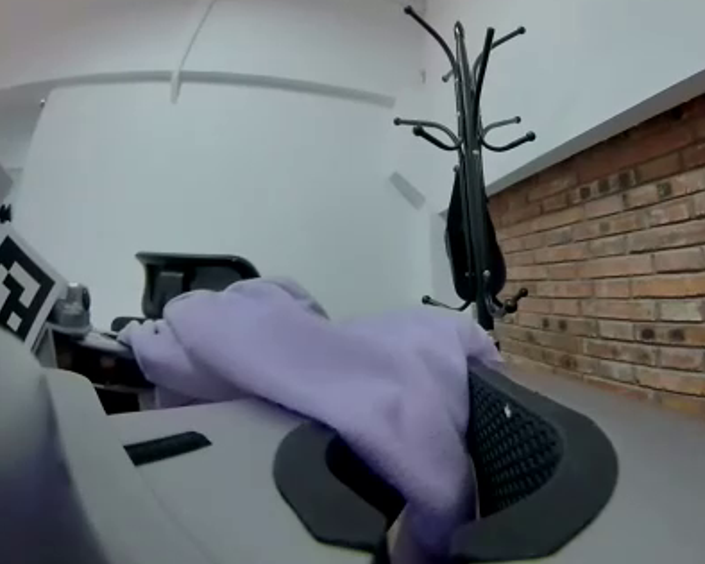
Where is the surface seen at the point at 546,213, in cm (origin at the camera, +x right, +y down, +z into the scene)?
(63.3, -21.2, 71.4)

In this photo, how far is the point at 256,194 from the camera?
1.303 m

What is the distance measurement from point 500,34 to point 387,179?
893 millimetres

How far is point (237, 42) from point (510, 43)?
1500 mm

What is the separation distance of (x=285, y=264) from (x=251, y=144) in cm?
62.6

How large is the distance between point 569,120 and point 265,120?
1.390 m

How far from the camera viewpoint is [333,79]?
1.307m

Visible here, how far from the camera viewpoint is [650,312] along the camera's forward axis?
0.389 m

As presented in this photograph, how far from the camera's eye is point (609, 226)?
0.482m

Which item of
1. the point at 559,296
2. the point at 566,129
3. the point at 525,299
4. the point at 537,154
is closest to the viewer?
the point at 566,129

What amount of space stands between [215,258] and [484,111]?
990 mm

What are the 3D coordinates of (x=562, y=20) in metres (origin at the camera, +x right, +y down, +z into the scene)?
(0.518, -0.716, 0.364)

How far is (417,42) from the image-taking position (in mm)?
1359

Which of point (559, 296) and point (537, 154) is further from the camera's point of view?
point (559, 296)

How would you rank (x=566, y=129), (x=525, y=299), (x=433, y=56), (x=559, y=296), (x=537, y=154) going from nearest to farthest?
1. (x=566, y=129)
2. (x=537, y=154)
3. (x=559, y=296)
4. (x=525, y=299)
5. (x=433, y=56)

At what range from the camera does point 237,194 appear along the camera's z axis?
1.291 m

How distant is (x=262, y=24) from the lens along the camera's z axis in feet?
4.069

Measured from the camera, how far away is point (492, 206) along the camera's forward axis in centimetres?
101.9

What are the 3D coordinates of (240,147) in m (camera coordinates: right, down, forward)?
(-0.594, -0.634, 1.289)

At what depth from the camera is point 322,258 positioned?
1338 mm

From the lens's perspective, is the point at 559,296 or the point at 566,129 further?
the point at 559,296

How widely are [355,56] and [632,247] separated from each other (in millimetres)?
1721

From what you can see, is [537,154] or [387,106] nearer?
[537,154]
